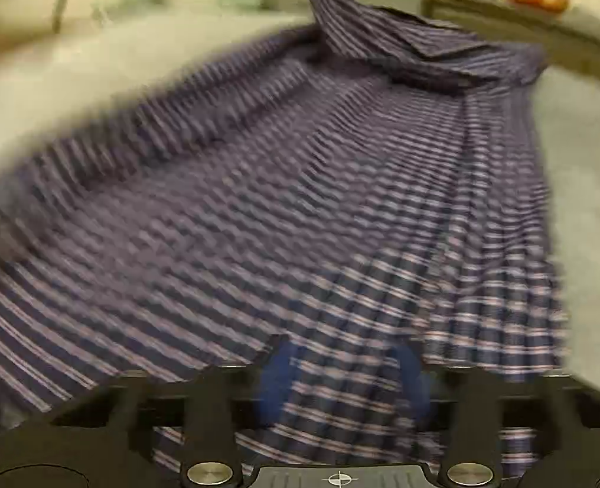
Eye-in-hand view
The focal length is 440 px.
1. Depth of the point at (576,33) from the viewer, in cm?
107.3
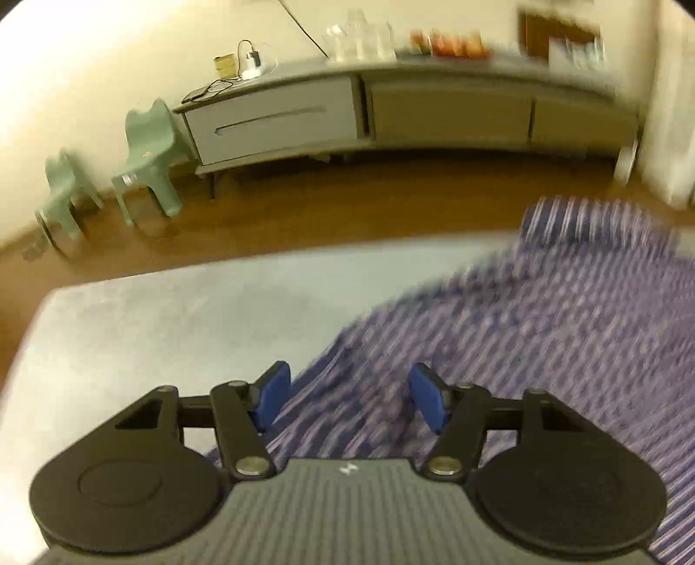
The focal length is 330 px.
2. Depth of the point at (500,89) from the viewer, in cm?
80.9
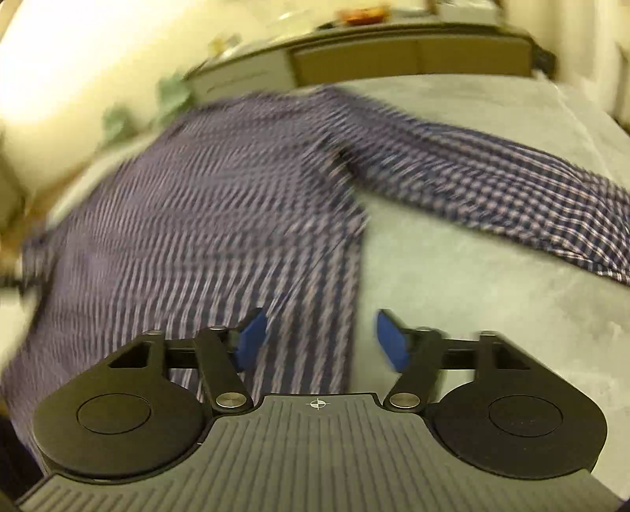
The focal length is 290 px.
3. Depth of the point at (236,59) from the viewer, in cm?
115.4
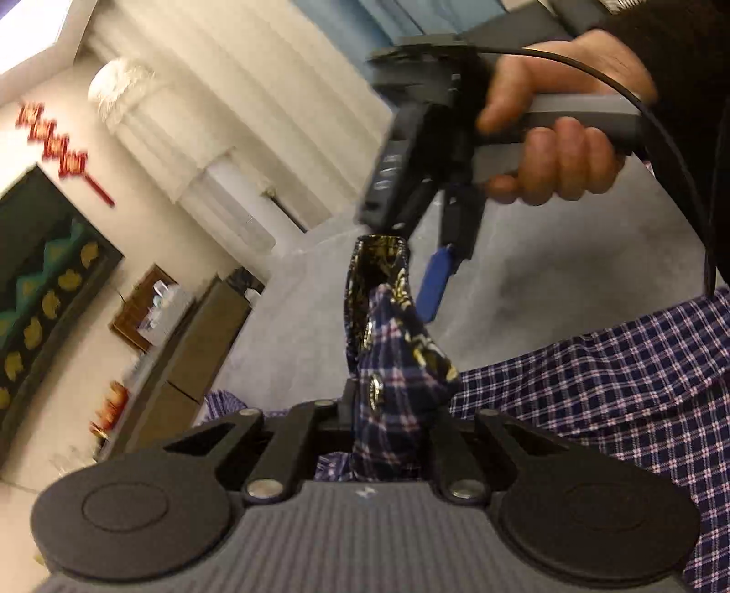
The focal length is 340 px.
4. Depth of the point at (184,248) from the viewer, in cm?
163.7
